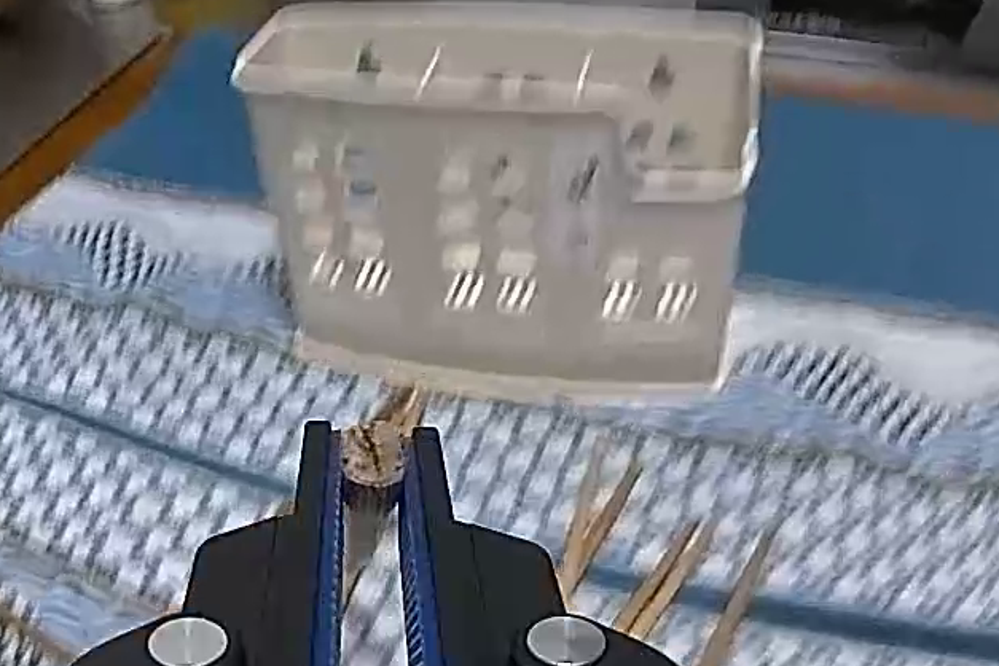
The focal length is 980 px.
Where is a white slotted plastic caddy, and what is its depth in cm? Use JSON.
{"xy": [505, 193], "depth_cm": 35.5}
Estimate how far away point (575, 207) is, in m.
0.35
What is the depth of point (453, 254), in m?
0.38
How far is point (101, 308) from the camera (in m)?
0.49
